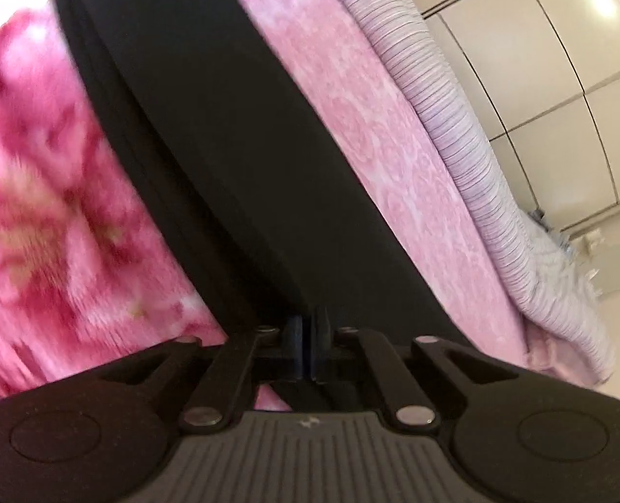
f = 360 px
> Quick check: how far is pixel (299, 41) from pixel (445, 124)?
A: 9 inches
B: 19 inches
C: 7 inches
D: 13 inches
B
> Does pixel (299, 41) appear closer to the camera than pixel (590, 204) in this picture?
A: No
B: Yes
B
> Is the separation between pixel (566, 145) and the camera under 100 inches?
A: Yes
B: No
A
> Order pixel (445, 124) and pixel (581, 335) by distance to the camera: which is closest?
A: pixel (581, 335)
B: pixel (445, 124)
B
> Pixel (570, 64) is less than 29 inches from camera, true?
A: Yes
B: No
B
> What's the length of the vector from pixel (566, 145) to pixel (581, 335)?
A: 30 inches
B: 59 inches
B
